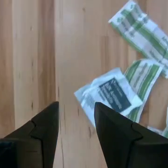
Input: my fingertips and the green-striped strip @ (144, 80): how far apart? Answer in inches.
Output: 3.9
